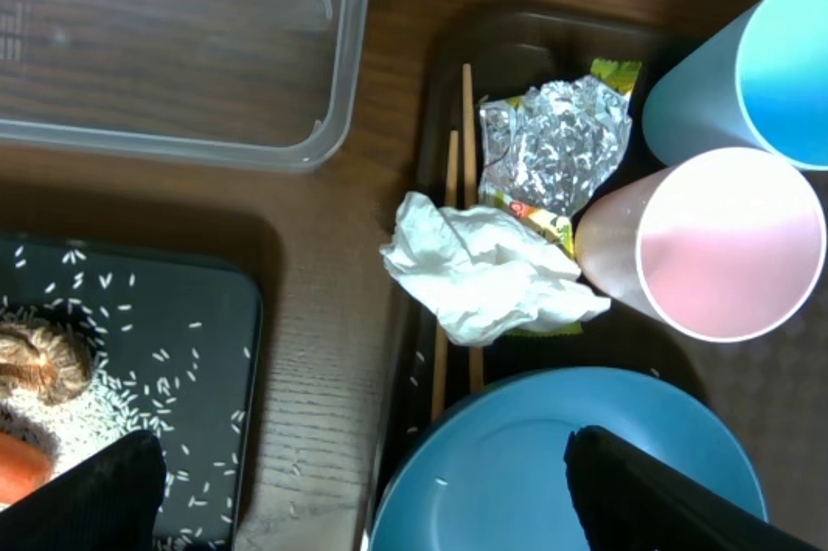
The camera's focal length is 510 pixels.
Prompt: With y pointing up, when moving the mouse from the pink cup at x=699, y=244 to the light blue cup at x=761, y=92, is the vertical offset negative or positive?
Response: positive

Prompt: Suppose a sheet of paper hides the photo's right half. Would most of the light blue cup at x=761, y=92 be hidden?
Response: yes

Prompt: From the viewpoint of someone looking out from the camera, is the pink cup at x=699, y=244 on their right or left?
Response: right

